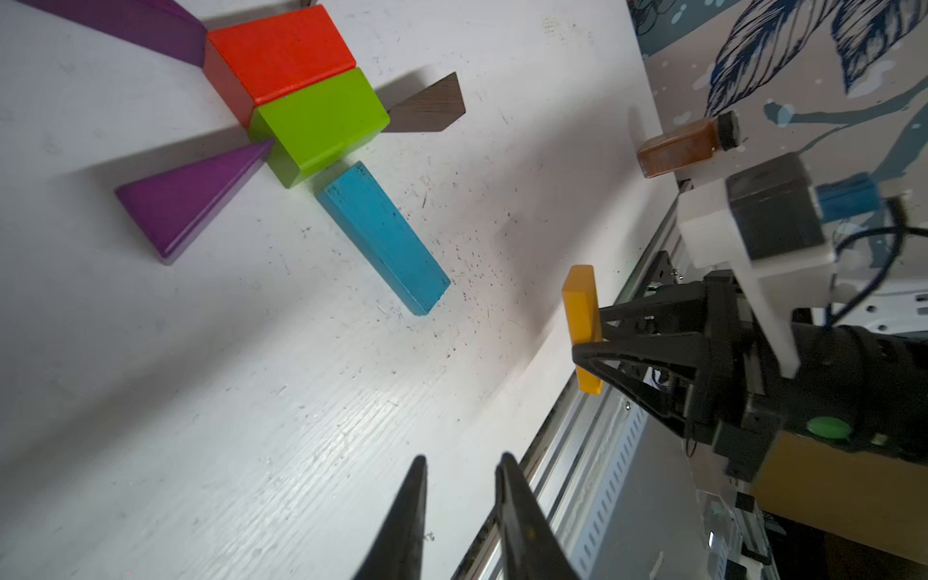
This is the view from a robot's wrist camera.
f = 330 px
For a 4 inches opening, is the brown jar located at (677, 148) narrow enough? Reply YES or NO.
YES.
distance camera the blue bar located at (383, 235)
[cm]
19.2
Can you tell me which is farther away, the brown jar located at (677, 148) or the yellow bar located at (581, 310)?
brown jar
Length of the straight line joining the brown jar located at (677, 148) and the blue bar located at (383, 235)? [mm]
434
